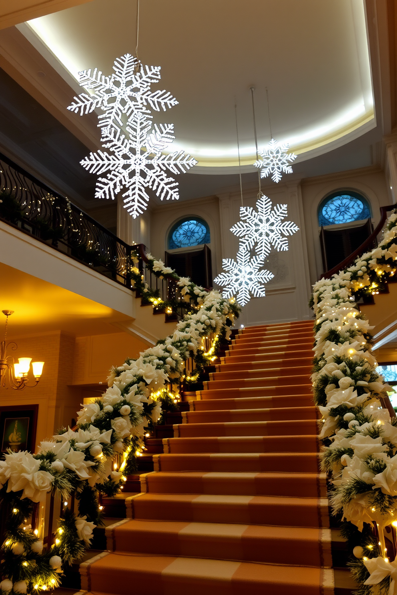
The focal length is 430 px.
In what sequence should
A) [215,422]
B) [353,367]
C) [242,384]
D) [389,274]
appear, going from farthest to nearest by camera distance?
[389,274], [242,384], [215,422], [353,367]

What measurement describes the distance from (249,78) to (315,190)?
13.7ft

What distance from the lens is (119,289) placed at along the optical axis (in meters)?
8.58

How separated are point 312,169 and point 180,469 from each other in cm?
993

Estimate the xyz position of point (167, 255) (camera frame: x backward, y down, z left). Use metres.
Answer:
(-13.16, -1.28, 0.95)

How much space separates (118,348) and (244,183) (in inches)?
246

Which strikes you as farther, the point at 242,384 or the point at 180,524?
the point at 242,384

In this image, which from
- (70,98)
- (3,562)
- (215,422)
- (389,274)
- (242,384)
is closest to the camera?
(3,562)

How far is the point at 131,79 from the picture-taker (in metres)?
4.01

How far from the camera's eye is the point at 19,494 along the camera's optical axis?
2.62 metres

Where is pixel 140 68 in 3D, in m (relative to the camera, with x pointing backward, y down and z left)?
(-4.32, -2.28, 0.58)

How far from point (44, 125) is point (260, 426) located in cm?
860

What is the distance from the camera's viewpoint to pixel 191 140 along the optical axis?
11727 mm

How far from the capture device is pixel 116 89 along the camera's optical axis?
404 centimetres

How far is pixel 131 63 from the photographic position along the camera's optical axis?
160 inches

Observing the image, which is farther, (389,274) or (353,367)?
(389,274)

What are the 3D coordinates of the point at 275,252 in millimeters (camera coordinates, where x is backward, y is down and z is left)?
(-12195, -1266, -2155)

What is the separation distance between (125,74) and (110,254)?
531 centimetres

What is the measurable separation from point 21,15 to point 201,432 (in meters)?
4.37

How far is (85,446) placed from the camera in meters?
3.06

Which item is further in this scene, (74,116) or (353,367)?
(74,116)

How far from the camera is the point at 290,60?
912 cm

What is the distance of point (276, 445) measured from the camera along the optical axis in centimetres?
424
